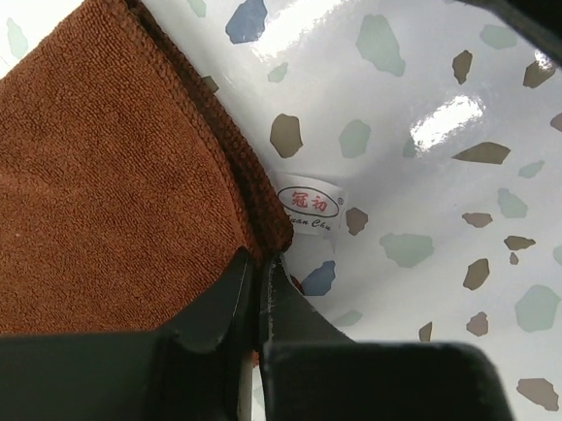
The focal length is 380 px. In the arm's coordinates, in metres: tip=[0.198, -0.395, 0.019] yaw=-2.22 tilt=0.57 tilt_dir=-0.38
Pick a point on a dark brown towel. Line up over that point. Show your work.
Dark brown towel: pixel (116, 188)
Spot straight below the gripper: (264, 246)
Error right in the picture ≈ -0.055 m
Error up in the picture ≈ 0.025 m
Picture right, in the arm's axes = (cos(yaw), sin(yaw)) = (cos(-2.22), sin(-2.22)) = (-0.605, -0.797)
Picture up, in the arm's axes = (-sin(yaw), cos(yaw)) = (0.797, -0.605)
Move = error right × picture right + error up × picture up = -0.055 × (-0.605, -0.797) + 0.025 × (0.797, -0.605) = (0.053, 0.029) m
Target = tip + move = (0.198, -0.395) + (0.053, 0.029) = (0.251, -0.366) m
Length of the move = √(0.053² + 0.029²) = 0.060 m
Lined up before moving (within 0.02 m)? 0.060 ≥ 0.02, so no
